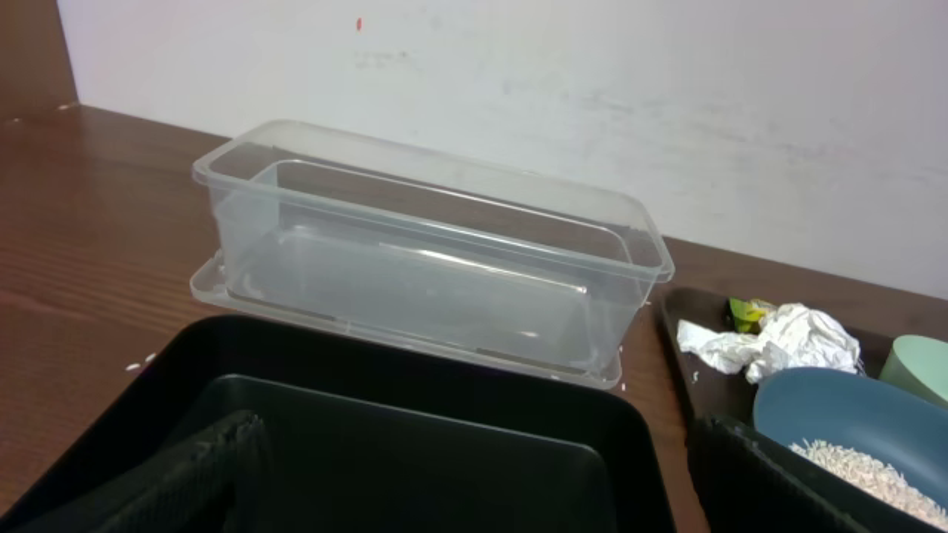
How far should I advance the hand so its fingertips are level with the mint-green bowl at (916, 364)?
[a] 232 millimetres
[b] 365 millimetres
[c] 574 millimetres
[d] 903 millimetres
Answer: [a]
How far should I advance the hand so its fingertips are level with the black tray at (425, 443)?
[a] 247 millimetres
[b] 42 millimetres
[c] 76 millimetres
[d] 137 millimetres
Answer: [d]
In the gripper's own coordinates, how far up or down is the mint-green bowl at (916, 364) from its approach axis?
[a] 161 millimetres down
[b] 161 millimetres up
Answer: [a]
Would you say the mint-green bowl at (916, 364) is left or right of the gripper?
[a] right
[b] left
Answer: [a]
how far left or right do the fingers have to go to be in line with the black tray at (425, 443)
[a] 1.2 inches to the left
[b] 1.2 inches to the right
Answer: [a]
